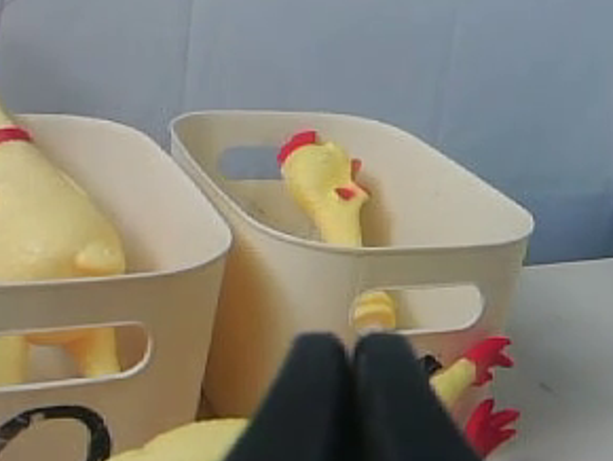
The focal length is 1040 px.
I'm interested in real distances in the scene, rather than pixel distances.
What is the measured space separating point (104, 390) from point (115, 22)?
0.40 m

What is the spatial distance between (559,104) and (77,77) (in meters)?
0.47

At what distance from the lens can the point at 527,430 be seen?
66.8 centimetres

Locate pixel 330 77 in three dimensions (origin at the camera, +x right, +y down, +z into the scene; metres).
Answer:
(0.021, -0.133, 0.897)

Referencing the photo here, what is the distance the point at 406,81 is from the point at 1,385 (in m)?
0.54

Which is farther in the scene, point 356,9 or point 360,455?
point 356,9

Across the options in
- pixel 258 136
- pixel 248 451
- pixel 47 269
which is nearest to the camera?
pixel 248 451

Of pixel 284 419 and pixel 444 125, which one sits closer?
pixel 284 419

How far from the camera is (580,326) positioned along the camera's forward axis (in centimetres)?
81.8

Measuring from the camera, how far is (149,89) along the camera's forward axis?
32.99 inches

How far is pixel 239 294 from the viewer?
1.879 ft

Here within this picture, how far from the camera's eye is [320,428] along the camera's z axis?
95mm

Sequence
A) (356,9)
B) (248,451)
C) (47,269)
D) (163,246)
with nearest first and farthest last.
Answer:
1. (248,451)
2. (47,269)
3. (163,246)
4. (356,9)

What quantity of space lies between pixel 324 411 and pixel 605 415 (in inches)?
25.13

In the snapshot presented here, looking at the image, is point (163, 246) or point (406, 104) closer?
point (163, 246)

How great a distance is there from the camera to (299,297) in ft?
1.78

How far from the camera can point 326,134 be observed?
2.536 feet

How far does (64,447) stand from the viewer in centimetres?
48.8

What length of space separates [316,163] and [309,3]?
0.19 metres

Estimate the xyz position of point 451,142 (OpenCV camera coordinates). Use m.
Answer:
(0.137, -0.083, 0.976)

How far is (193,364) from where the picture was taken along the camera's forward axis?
513mm

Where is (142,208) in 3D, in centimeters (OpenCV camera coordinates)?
(-10.1, -1.4, 64.5)

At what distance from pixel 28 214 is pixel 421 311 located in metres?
0.22
